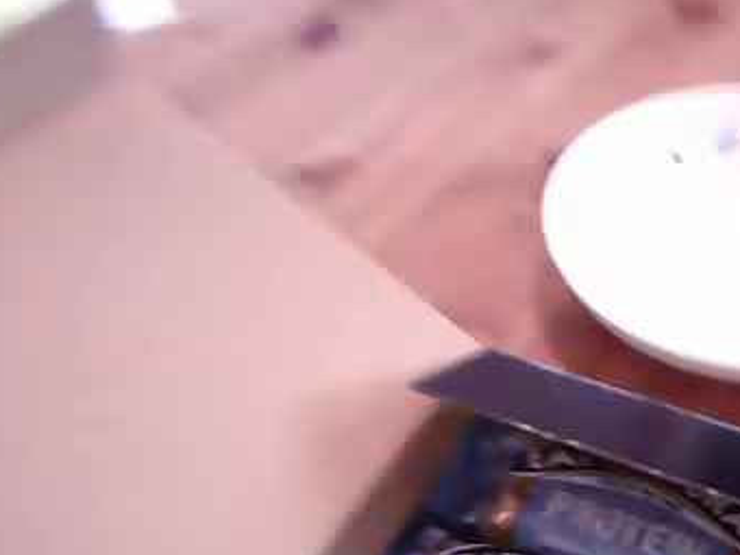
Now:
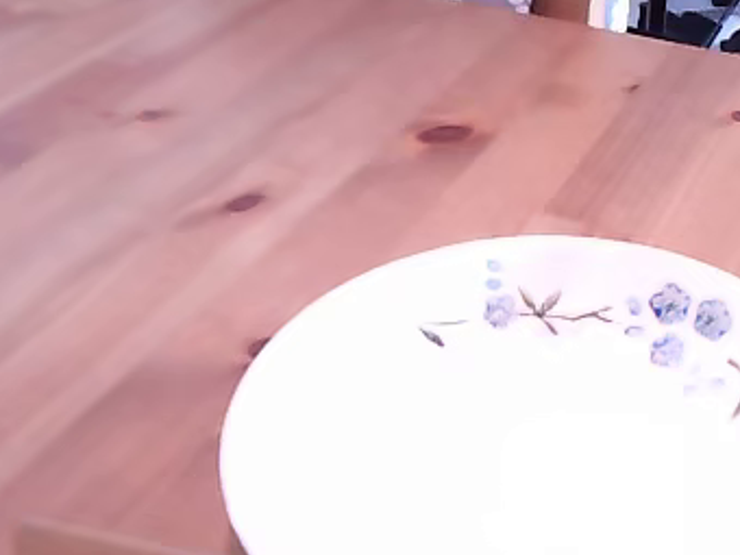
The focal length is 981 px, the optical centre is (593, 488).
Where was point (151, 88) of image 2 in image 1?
out of view
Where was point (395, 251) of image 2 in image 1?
[650, 96]
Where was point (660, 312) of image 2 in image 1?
out of view
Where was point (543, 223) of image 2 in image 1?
out of view
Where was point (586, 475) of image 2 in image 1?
out of view
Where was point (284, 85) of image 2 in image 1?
out of view
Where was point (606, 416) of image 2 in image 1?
out of view
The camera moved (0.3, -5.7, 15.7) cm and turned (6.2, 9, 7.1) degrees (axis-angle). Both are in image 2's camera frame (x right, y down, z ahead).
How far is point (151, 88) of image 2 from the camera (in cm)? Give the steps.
In image 1: out of view, so can't triangulate
Estimated depth ≈ 52.8 cm
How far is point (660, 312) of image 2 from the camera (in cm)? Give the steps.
In image 1: out of view, so can't triangulate
Estimated depth ≈ 36.8 cm
